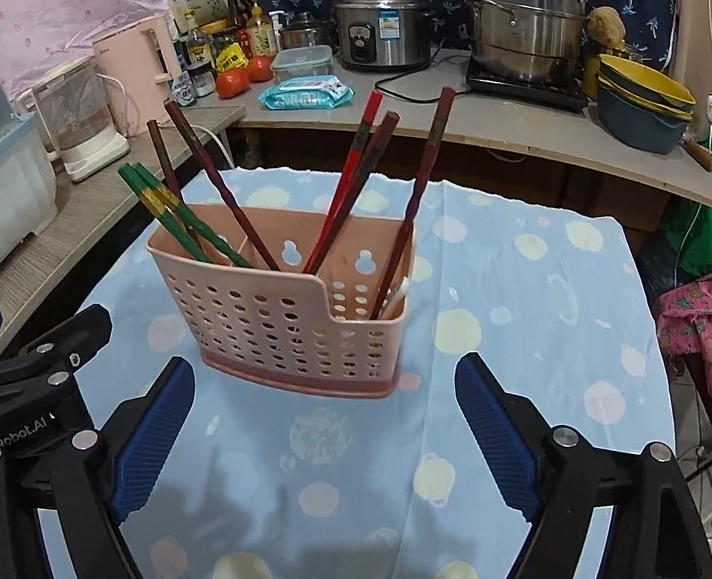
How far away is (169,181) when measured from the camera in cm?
26.0

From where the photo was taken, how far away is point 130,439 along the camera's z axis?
68 mm

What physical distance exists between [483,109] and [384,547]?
739 millimetres

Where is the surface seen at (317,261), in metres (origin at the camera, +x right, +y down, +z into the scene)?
(-0.027, -0.020, 0.268)

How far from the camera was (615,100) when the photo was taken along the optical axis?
0.531 metres

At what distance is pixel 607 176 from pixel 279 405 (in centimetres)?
74.6

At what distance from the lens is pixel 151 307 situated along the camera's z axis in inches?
15.21

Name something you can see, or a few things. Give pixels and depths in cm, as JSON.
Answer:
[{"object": "pink perforated utensil holder", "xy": [286, 322], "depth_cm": 25.4}, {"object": "pale utensil", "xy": [403, 287], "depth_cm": 25.2}, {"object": "blue dotted tablecloth", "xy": [505, 316], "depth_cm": 36.6}]

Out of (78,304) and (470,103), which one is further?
(470,103)

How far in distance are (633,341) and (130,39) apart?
37.61 inches

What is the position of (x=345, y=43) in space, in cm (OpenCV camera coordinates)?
(-1.7, -61.7, 80.0)

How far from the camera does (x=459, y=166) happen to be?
0.743 meters

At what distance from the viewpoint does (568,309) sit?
1.200 feet

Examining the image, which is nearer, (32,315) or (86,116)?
(32,315)

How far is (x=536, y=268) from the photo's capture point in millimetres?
407

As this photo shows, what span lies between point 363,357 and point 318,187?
1.068 ft

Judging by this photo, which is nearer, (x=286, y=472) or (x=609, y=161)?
(x=286, y=472)

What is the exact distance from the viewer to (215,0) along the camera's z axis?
92.0cm
